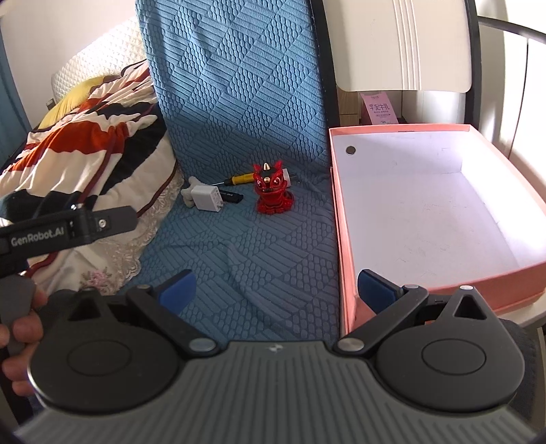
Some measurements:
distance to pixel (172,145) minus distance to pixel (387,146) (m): 0.101
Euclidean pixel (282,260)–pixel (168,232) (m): 0.250
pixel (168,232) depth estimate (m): 0.483
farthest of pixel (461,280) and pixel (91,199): pixel (91,199)
